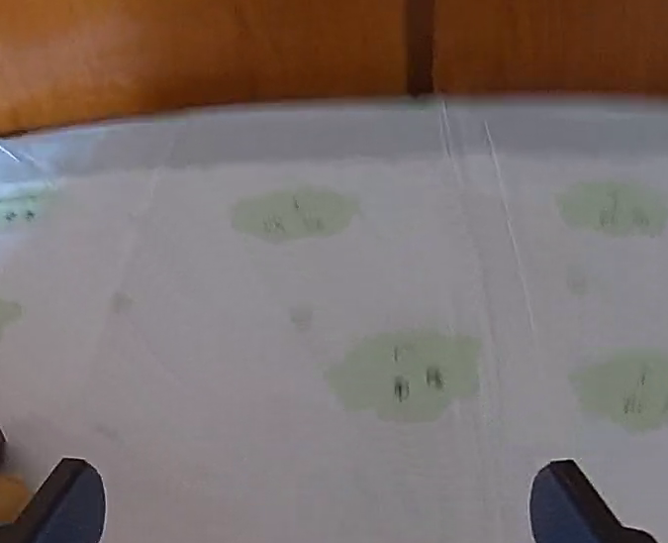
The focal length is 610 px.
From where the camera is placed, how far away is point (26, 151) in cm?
40.7

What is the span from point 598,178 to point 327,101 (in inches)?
7.76

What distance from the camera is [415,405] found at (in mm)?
244

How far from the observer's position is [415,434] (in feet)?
0.770

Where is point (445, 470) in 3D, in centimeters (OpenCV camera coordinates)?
(4.3, 7.6, 22.2)

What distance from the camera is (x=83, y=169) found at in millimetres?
380

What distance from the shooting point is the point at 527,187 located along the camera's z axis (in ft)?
1.104

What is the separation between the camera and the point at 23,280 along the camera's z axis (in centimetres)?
31.2

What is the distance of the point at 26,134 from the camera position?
44.0 centimetres

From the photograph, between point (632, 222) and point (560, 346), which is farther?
point (632, 222)

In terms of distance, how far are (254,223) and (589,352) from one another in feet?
0.608

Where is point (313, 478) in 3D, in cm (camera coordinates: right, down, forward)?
(-0.8, 7.9, 22.4)

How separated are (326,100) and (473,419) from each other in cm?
27.2

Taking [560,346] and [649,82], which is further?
[649,82]

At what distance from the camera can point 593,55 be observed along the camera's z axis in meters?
0.388

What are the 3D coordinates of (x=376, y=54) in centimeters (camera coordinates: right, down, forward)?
(3.0, -15.1, 40.4)

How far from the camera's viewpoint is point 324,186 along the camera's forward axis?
34.8cm

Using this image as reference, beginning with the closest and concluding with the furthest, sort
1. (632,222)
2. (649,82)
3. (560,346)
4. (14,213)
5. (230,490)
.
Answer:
(230,490)
(560,346)
(632,222)
(14,213)
(649,82)

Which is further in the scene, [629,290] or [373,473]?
[629,290]

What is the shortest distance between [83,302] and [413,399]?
0.572ft

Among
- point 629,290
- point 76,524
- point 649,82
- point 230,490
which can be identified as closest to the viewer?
point 76,524

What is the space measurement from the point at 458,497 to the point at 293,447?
0.068 metres

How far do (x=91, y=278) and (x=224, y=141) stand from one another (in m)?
0.132
